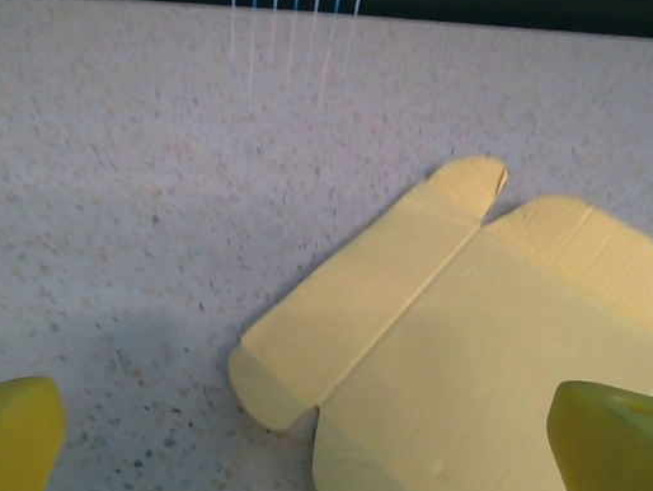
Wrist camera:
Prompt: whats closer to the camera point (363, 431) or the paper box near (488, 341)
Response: The closer one is point (363, 431).

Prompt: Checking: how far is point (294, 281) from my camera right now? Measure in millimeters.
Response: 233 mm from the camera.

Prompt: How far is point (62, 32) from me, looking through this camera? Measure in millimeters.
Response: It's roughly 344 mm from the lens.

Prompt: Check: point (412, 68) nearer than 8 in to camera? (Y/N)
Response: N

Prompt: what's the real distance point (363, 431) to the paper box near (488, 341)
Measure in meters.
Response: roughly 0.073 m

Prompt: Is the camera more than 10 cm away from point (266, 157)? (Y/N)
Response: Y

